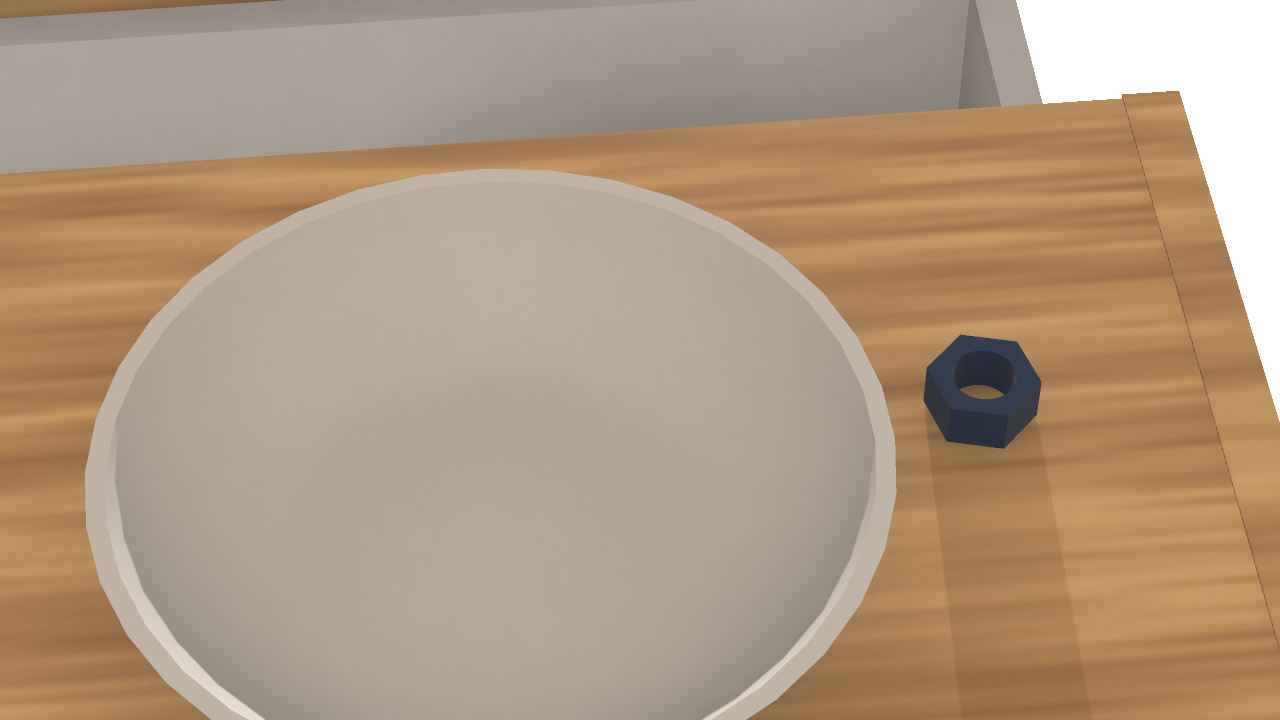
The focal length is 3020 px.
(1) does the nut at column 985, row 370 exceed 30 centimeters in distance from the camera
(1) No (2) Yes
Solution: 2
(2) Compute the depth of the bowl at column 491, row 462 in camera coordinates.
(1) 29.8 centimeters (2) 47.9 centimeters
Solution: 2
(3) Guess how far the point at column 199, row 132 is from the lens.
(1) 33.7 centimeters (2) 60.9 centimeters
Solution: 2
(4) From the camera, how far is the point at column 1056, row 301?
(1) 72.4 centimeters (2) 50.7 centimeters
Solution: 2
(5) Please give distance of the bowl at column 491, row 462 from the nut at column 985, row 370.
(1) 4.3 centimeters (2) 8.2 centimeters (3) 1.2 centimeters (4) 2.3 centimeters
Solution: 2
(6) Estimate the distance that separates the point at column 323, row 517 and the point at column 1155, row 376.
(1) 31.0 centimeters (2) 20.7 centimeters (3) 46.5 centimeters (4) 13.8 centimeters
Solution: 4
